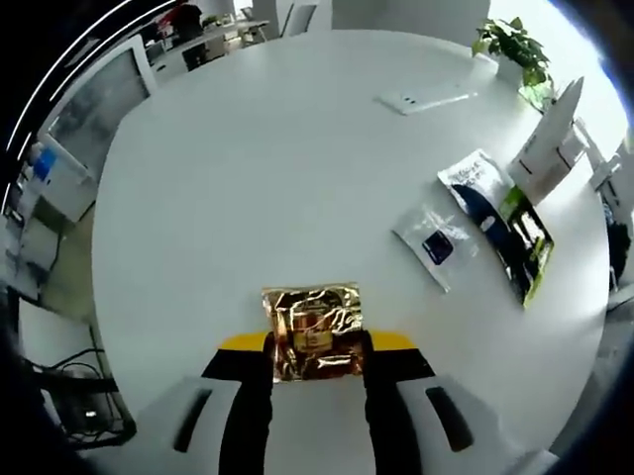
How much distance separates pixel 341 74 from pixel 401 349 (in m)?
0.366

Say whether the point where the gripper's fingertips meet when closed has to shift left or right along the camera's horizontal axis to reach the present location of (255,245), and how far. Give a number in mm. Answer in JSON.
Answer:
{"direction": "left", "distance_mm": 45}

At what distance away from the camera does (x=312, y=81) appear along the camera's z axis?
9.98 inches

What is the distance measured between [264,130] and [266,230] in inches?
4.89

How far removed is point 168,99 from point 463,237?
0.569 metres

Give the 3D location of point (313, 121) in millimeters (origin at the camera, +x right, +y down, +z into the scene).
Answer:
(-8, -126, 204)

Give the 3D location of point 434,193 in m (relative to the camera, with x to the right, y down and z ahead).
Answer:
(0.099, -0.038, 0.161)

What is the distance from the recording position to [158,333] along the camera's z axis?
4.63 inches

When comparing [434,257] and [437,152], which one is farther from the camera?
[437,152]

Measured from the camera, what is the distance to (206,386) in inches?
2.08

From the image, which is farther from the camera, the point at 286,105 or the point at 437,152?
the point at 286,105

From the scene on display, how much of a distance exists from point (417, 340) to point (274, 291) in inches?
3.85

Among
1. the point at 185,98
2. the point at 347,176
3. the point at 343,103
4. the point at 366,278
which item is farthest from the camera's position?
the point at 185,98

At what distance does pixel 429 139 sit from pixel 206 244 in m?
0.244

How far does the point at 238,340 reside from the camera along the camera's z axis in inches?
3.47

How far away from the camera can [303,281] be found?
135 mm

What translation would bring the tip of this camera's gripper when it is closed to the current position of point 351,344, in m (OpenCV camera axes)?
(0.019, 0.007, -0.023)

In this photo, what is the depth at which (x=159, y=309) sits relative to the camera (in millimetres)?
126

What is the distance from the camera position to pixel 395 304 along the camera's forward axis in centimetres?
12.7

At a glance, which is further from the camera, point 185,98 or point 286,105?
point 185,98

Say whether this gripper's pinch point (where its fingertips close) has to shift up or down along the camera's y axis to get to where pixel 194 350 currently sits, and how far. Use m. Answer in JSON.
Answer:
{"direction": "down", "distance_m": 0.031}

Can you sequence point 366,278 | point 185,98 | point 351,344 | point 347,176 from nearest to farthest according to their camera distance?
point 351,344
point 366,278
point 347,176
point 185,98

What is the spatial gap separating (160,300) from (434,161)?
0.278m

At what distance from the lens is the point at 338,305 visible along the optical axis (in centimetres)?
11.4

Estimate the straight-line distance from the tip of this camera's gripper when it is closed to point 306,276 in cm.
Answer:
2.8

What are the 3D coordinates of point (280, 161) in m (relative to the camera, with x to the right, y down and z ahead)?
(-0.036, -0.068, 0.180)

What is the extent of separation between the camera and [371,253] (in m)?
0.141
